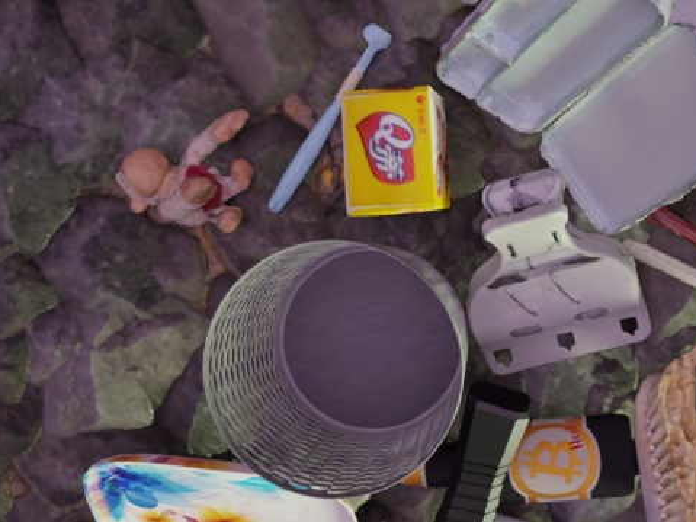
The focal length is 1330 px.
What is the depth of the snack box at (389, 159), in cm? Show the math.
Endpoints: (395, 89), (395, 215)
Real size ≈ 8.7 cm
Size in the image = 215 − 89 = 126 px
Depth = focal length × real size ÷ size in the image = 1330 × 8.7 ÷ 126 = 91.8 cm
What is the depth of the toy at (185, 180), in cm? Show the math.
Endpoints: (115, 175), (254, 175)
Real size ≈ 9.9 cm
Size in the image = 254 − 115 = 139 px
Depth = focal length × real size ÷ size in the image = 1330 × 9.9 ÷ 139 = 94.7 cm
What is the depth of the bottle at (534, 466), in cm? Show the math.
Endpoints: (403, 482), (638, 462)
Real size ≈ 16.9 cm
Size in the image = √((638 − 403)² + (482 − 462)²) = 236 px
Depth = focal length × real size ÷ size in the image = 1330 × 16.9 ÷ 236 = 95.2 cm
